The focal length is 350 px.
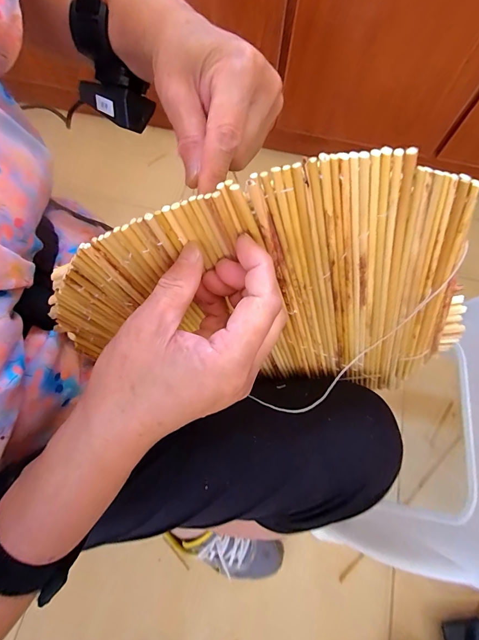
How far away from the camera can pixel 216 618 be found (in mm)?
624

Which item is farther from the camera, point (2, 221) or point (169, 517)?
point (169, 517)

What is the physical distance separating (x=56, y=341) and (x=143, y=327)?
0.131 meters

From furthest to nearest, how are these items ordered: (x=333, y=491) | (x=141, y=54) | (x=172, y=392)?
1. (x=333, y=491)
2. (x=141, y=54)
3. (x=172, y=392)

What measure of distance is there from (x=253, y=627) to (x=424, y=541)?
1.399ft

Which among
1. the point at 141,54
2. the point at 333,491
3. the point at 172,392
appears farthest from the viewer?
the point at 333,491

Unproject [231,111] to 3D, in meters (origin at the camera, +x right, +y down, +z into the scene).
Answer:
(-0.004, -0.114, 0.184)

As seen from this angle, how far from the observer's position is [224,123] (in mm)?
184

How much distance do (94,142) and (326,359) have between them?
1220mm

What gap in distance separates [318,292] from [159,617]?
2.247 ft

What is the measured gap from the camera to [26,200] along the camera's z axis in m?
0.219

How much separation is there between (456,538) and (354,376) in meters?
0.167

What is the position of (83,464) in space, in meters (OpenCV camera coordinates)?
(-0.077, 0.071, 0.171)

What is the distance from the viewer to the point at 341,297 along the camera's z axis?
250 mm

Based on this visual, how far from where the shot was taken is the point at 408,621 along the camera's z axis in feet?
1.981

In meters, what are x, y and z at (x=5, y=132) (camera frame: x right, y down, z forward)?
(-0.148, -0.119, 0.207)

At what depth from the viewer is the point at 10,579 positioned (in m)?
0.184

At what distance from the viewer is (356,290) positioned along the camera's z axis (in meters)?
0.244

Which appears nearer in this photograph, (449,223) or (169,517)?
(449,223)

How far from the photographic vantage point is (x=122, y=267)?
0.656 feet

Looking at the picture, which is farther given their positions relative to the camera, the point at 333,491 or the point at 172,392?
the point at 333,491

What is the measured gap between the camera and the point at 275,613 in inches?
24.73

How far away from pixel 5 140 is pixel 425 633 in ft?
2.772
